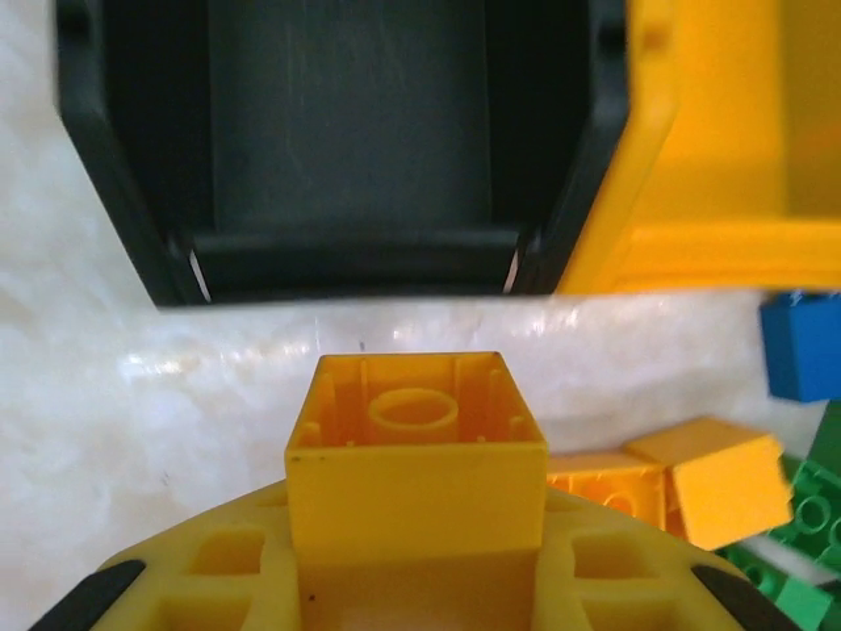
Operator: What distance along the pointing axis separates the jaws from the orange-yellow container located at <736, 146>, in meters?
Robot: ~0.143 m.
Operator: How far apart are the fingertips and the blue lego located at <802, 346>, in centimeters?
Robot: ~17.9 cm.
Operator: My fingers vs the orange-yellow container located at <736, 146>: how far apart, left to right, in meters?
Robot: 0.126 m to the right.
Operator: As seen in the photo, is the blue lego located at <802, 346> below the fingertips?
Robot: No.
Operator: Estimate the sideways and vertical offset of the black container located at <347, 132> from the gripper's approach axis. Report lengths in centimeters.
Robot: 2.4 cm to the left, then 5.1 cm up.
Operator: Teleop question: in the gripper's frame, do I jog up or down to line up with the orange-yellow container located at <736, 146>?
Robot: Up.
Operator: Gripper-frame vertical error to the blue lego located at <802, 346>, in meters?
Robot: 0.022 m down.
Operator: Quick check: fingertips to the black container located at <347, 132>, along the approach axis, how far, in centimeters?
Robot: ~12.4 cm.
